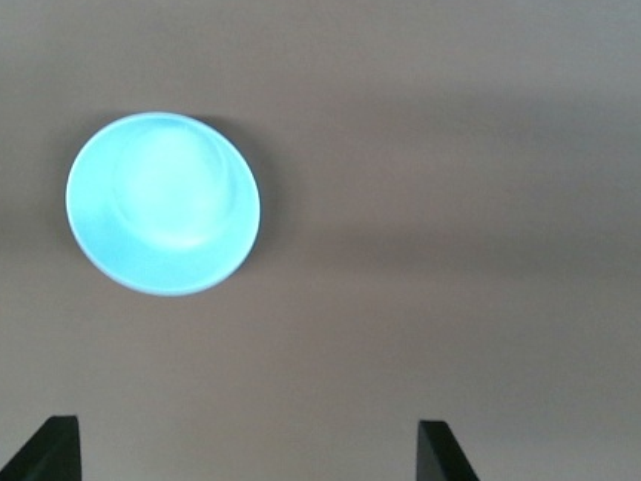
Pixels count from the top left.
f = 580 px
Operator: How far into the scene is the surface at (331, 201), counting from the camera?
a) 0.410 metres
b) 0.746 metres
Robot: a
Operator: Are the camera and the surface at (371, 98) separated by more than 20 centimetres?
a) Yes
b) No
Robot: a
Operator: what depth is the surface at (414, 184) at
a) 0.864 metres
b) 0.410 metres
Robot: b
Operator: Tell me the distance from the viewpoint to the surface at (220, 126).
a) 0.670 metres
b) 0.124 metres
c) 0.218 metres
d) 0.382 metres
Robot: d
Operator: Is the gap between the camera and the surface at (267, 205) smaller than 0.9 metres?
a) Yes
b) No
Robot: a
